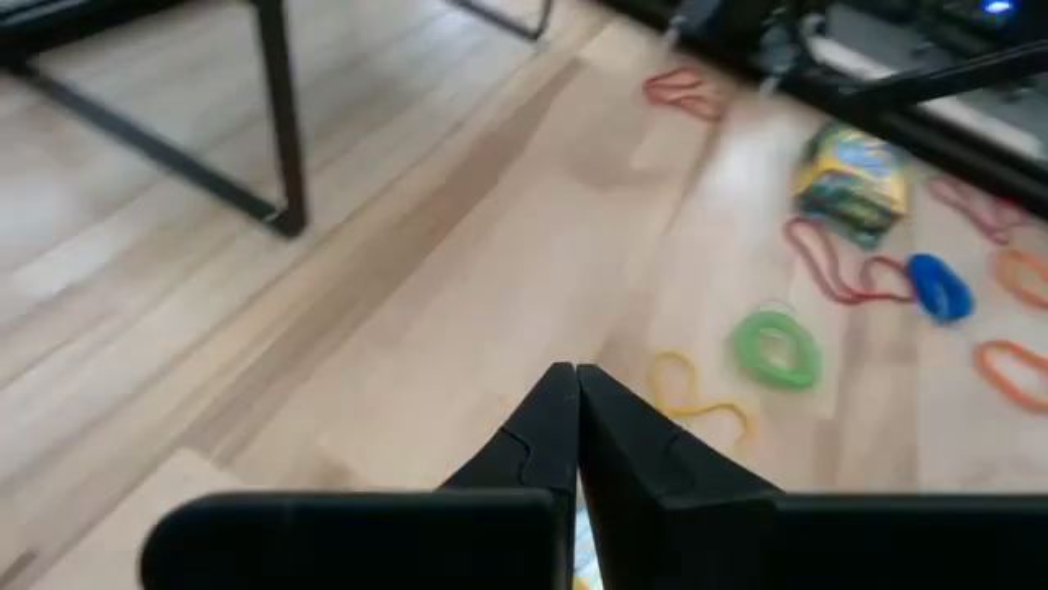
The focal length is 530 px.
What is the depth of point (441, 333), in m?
0.273
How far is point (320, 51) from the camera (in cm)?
39.0
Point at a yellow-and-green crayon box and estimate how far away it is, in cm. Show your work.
Location: (853, 189)
Endpoints: (804, 159), (906, 210)
Span in pixels = √((906 - 804)² + (210 - 159)²) = 114 px
Actual span ≈ 8.6 cm
Distance from the camera = focal length × actual span / span in pixels = 530 × 8.6 / 114 = 40.0 cm
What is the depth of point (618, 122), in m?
0.425
